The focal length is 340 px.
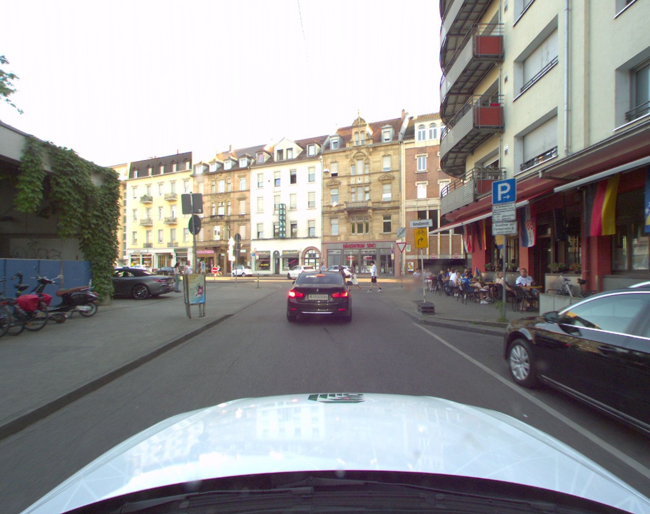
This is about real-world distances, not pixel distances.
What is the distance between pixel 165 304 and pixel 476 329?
37.3ft

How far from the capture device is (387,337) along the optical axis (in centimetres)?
713

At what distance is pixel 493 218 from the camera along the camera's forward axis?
343 inches

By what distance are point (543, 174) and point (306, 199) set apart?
1554 inches

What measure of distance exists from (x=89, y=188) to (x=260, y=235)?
41.4 m

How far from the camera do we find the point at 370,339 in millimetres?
6920

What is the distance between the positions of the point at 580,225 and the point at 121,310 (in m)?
14.4

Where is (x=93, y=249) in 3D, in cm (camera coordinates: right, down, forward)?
(-811, -26, 1201)

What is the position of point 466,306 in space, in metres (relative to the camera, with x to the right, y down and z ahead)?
(5.08, 1.76, 11.95)

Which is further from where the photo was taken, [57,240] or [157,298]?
[157,298]

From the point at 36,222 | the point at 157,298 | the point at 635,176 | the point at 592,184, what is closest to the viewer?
the point at 635,176

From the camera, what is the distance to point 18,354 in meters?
5.64

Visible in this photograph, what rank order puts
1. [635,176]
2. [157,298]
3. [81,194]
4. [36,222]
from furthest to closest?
[157,298]
[36,222]
[81,194]
[635,176]

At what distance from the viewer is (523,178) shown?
10.0 meters

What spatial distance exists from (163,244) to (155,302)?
48.8 m

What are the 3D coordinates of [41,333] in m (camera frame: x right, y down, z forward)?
(-5.97, 1.60, 7.20)

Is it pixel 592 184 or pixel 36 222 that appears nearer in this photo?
pixel 592 184

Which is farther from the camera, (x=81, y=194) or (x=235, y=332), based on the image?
(x=81, y=194)

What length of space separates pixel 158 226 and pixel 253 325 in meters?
57.1

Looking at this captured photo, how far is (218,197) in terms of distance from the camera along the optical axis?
53.6 metres

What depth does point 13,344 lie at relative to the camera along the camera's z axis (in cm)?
616

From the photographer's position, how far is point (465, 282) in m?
12.5

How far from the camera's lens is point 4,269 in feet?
29.1
